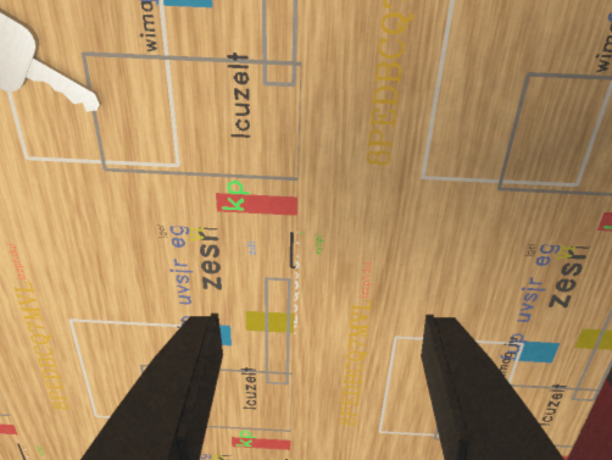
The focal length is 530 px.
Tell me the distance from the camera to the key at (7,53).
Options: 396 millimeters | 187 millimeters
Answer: 187 millimeters
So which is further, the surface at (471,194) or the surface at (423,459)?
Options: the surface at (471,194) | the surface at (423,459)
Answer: the surface at (423,459)
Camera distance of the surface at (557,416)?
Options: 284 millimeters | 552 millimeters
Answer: 284 millimeters
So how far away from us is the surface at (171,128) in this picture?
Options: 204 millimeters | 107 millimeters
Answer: 204 millimeters
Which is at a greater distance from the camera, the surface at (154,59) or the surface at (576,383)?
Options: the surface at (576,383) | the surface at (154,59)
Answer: the surface at (576,383)
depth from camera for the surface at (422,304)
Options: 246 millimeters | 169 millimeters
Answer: 246 millimeters
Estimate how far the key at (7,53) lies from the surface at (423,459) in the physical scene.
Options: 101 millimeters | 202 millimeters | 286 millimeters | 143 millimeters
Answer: 286 millimeters
